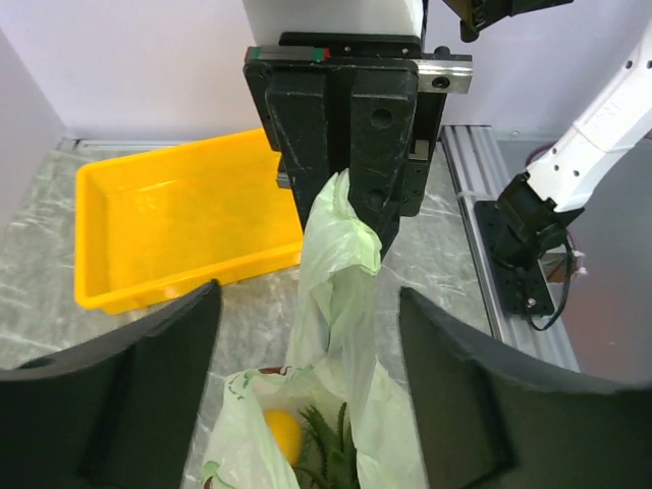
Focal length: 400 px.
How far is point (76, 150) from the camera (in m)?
0.70
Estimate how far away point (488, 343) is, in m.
0.09
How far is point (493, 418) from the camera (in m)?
0.07
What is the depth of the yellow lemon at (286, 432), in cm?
40.8
